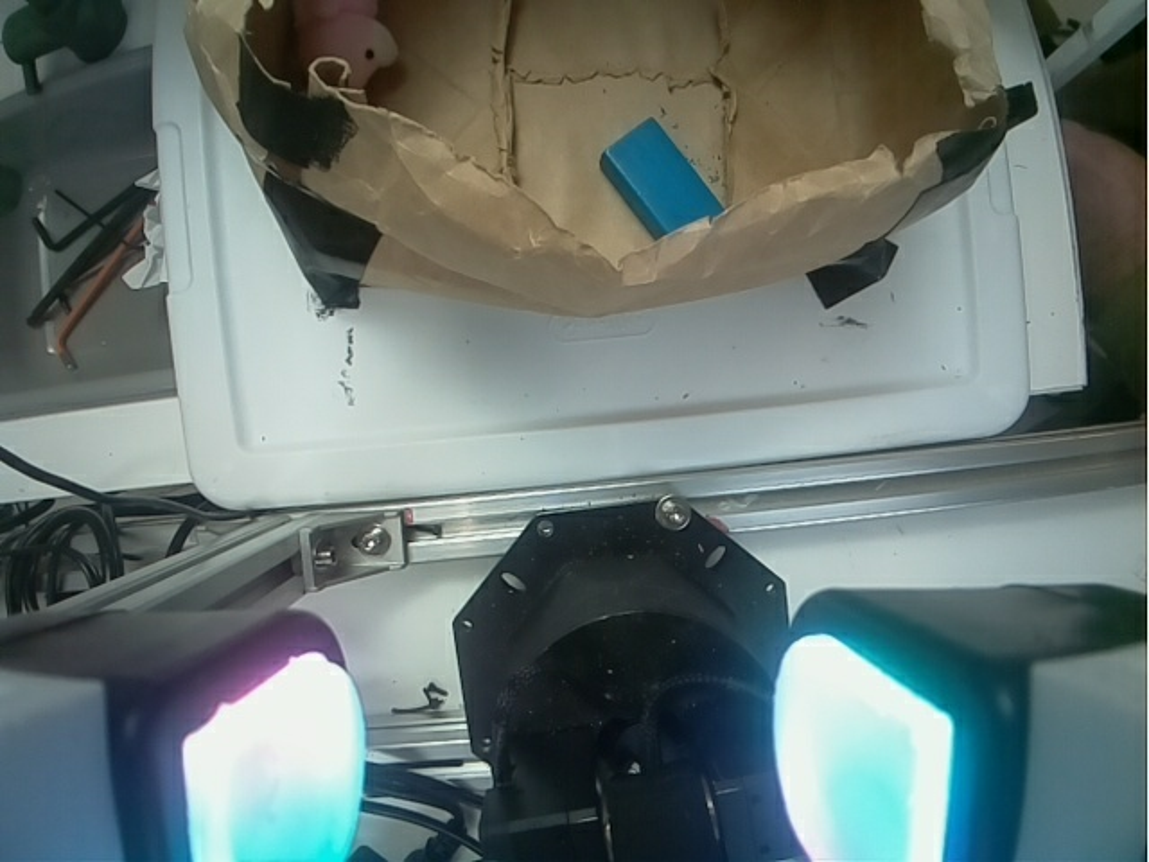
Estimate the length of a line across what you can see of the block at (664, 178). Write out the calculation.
Physical size ≈ 3.4 cm
Edge pixels: (628, 207), (688, 161)
Apparent size = √((688 − 628)² + (207 − 161)²) = 76 px
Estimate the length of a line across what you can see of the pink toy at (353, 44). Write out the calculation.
Physical size ≈ 4.3 cm
Edge pixels: (298, 44), (395, 44)
Apparent size = 395 − 298 = 97 px
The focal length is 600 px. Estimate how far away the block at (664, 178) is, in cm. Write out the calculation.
Distance from the camera = focal length × physical size ÷ apparent size = 600 × 3.4 ÷ 76 = 26.8 cm
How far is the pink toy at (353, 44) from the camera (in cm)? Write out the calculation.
Distance from the camera = focal length × physical size ÷ apparent size = 600 × 4.3 ÷ 97 = 26.6 cm
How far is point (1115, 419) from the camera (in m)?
0.268
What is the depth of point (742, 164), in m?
0.274
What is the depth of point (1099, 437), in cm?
26.6
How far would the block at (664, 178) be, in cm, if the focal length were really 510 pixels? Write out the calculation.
Distance from the camera = focal length × physical size ÷ apparent size = 510 × 3.4 ÷ 76 = 22.8 cm
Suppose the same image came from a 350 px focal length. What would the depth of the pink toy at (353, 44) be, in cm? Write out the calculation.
Distance from the camera = focal length × physical size ÷ apparent size = 350 × 4.3 ÷ 97 = 15.5 cm
